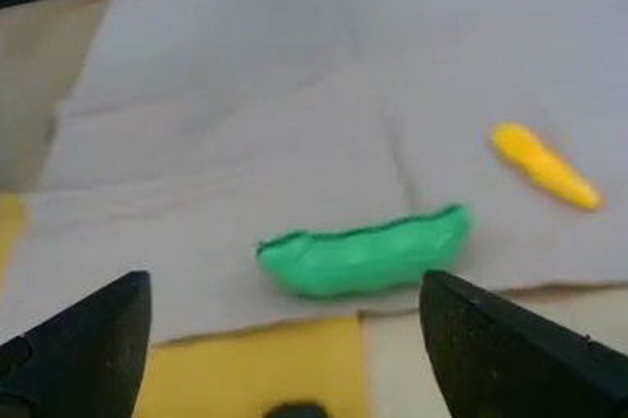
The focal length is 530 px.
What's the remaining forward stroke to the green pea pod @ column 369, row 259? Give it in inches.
~4.3in
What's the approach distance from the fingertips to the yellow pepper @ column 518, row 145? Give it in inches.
~6.9in
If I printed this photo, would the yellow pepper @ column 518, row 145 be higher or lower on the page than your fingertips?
higher
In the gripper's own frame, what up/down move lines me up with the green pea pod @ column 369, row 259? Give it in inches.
1.7in down
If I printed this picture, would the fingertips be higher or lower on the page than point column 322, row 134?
lower
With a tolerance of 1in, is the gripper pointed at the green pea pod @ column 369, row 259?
no
